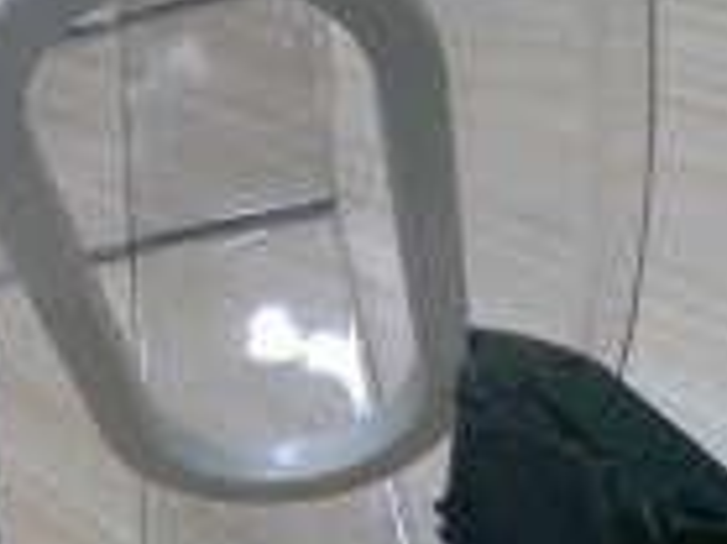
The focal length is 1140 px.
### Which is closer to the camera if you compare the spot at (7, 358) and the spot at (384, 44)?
the spot at (384, 44)

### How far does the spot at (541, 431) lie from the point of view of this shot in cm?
8.6cm

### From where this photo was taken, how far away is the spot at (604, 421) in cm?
8.6cm

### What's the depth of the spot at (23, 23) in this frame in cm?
7.2cm

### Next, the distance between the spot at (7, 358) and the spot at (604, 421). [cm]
14.7cm

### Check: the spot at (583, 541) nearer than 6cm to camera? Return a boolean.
false

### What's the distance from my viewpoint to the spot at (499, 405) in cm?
9.0cm

